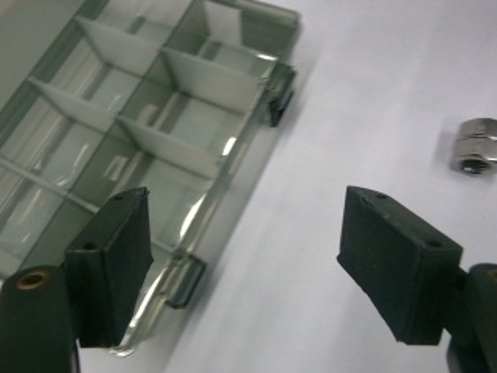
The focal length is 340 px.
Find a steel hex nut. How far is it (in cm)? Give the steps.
Position in the image: (477, 159)
Edges: (475, 175), (483, 118)
Apparent span = √((483 − 475)² + (175 − 118)²) = 58 px
Real span ≈ 3.1 cm
Depth = focal length × real span ÷ apparent span = 340 × 3.1 ÷ 58 = 18.2 cm
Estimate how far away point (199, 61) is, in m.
0.183
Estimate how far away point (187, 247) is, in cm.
16.1
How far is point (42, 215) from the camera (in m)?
0.209
